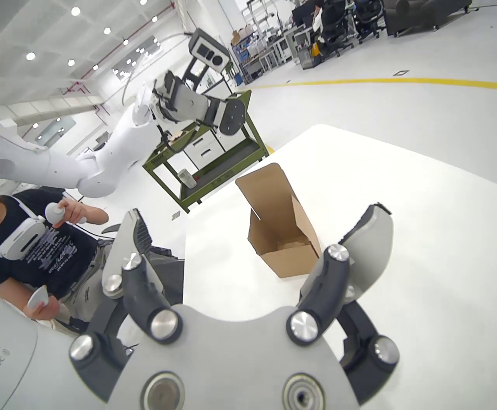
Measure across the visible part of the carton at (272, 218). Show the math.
Actual span ~ 19.5 cm
Edges: (249, 173), (302, 274)
Span in the image = sqrt((302 - 249)**2 + (274 - 173)**2) = 114 px
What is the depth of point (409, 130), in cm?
118.5
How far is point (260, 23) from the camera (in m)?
4.702
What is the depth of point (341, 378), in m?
0.048
